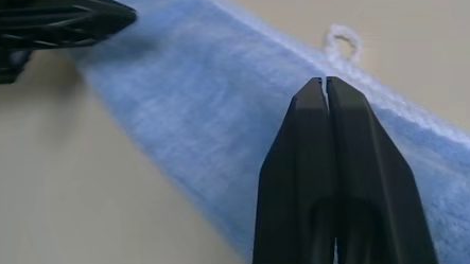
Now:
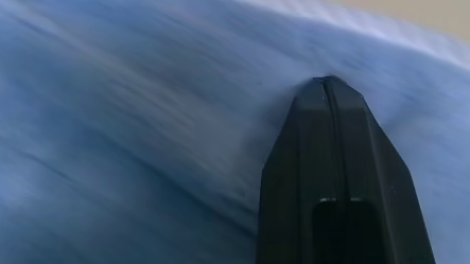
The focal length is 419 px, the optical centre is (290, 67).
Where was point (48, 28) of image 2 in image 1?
hidden
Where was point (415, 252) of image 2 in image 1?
on the gripper
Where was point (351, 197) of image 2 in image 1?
on the gripper
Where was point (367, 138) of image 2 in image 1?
on the gripper
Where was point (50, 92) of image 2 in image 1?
hidden
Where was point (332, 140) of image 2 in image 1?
on the gripper
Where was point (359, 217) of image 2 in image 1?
on the gripper
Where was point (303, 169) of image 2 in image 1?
on the gripper
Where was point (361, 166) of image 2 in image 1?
on the gripper
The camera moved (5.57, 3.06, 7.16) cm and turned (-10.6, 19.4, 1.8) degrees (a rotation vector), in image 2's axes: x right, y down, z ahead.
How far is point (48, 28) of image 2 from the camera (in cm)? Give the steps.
Match in image 1: hidden, so can't triangulate
Depth ≈ 13.6 cm
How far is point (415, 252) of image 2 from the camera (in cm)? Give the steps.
Match in image 1: it moves with the camera, so can't triangulate
Depth ≈ 7.6 cm
